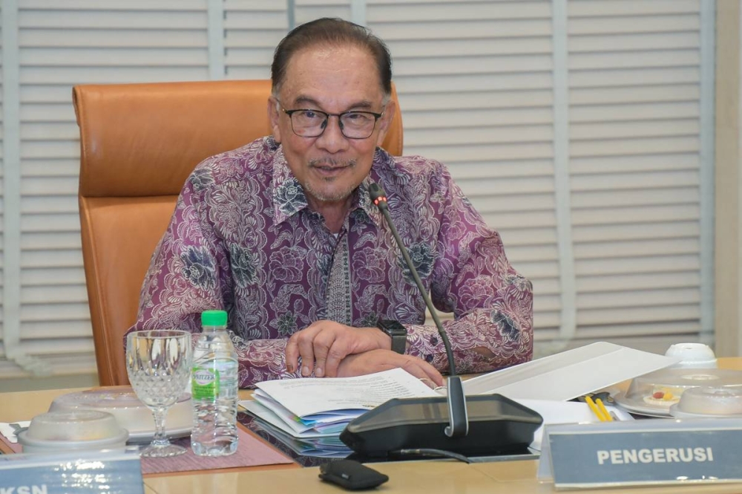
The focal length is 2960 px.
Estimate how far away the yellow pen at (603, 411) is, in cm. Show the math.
Opposite edges: (596, 399), (611, 421)
Actual size across the line of sight ≈ 3.0 cm
Size in pixels = sqrt((611 - 596)^2 + (421 - 399)^2) = 27 px
Distance = focal length * actual size / size in pixels = 2960 * 3.0 / 27 = 328.9 cm
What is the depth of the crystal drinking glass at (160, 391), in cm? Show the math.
Opposite edges: (158, 329), (158, 457)
Actual size across the line of sight ≈ 13.6 cm
Size in pixels = 457 - 329 = 128 px
Distance = focal length * actual size / size in pixels = 2960 * 13.6 / 128 = 314.5 cm
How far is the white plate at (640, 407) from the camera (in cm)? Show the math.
Opposite edges: (613, 399), (671, 417)
Actual size across the line of sight ≈ 6.7 cm
Size in pixels = sqrt((671 - 613)^2 + (417 - 399)^2) = 61 px
Distance = focal length * actual size / size in pixels = 2960 * 6.7 / 61 = 325.1 cm
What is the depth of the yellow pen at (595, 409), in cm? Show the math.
Opposite edges: (589, 396), (605, 421)
Actual size across the line of sight ≈ 3.4 cm
Size in pixels = sqrt((605 - 589)^2 + (421 - 396)^2) = 30 px
Distance = focal length * actual size / size in pixels = 2960 * 3.4 / 30 = 335.5 cm
